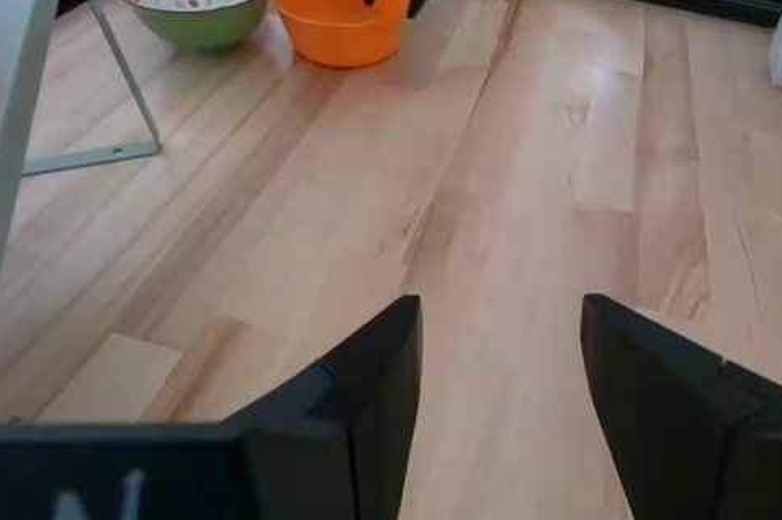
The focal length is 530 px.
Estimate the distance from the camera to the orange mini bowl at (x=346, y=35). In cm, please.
about 43.8 centimeters
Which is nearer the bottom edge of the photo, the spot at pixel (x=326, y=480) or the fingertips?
the spot at pixel (x=326, y=480)
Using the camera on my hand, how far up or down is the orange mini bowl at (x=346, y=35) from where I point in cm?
up 5.9 centimeters
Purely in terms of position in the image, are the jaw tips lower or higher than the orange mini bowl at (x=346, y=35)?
lower
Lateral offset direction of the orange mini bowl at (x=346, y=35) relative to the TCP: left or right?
left
